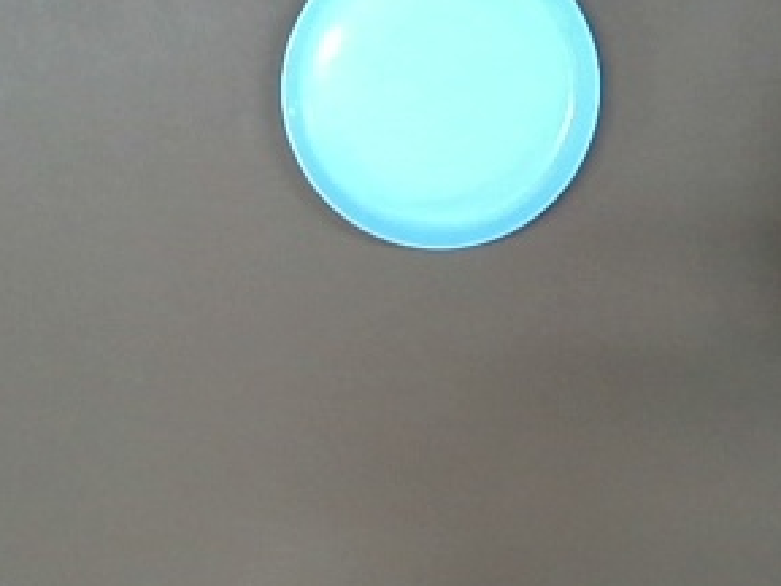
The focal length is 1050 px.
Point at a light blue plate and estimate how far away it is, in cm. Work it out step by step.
Location: (441, 71)
Edge pixels: (282, 87), (598, 87)
Size in pixels = 598 - 282 = 316 px
Real size ≈ 18.6 cm
Distance from the camera = focal length * real size / size in pixels = 1050 * 18.6 / 316 = 61.8 cm
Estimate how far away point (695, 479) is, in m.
0.67
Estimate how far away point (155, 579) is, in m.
0.68
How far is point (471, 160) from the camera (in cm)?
62.9
